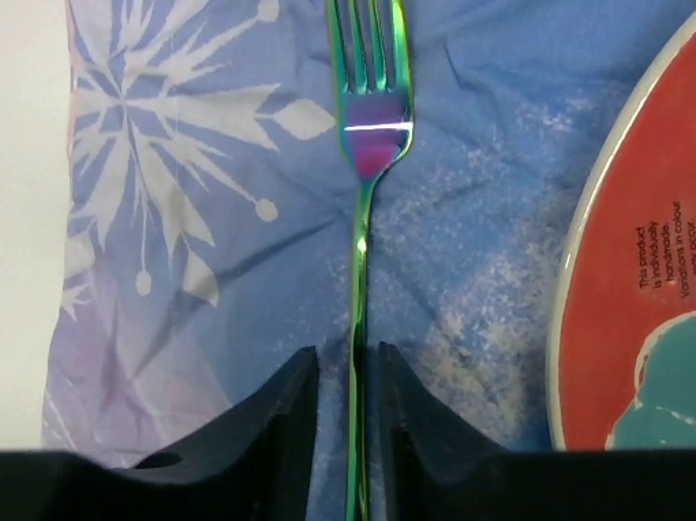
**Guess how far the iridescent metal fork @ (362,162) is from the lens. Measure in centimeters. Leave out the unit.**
15.1

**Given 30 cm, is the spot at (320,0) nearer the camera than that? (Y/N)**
Y.

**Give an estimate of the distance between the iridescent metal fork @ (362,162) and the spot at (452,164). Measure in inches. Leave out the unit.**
1.0

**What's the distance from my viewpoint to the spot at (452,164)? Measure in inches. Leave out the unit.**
5.7

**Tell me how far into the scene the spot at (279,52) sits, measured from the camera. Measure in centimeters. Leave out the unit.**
16.1

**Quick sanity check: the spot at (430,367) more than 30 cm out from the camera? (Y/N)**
N.

